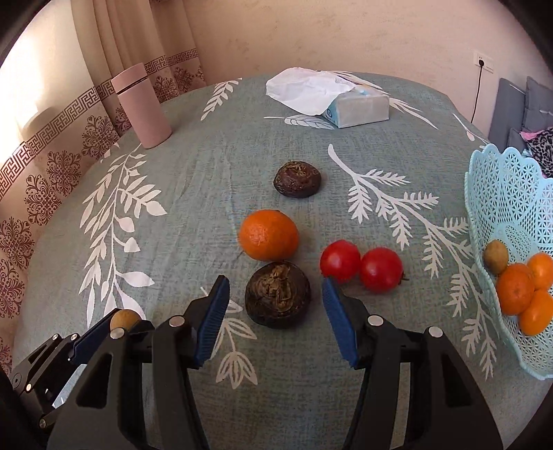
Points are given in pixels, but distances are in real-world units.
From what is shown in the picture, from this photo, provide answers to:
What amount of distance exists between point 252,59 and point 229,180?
0.920 m

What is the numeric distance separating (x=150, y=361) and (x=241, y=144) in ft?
0.816

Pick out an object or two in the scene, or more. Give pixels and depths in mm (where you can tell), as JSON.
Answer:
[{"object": "dark wrinkled fruit", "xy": [277, 294], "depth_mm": 112}, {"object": "light blue basket", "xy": [498, 194]}, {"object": "small brown fruit", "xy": [495, 256]}]

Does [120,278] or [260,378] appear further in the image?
[120,278]

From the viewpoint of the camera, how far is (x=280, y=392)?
96mm

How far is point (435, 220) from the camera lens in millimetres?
146

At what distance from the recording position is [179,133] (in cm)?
32.9

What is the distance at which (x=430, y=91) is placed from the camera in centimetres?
28.9

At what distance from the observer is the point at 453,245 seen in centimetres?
12.8

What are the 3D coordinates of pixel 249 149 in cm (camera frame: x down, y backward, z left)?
(-9.3, -24.2, 2.9)

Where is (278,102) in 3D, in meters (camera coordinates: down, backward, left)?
(-0.217, -0.327, -0.009)

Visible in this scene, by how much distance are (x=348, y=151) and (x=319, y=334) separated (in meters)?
0.185

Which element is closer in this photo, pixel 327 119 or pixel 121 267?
pixel 121 267

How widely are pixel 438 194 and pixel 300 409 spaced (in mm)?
213

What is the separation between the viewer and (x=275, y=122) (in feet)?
0.907

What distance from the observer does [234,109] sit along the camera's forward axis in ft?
1.103

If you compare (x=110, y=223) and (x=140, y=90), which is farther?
(x=140, y=90)

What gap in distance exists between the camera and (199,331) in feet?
0.239
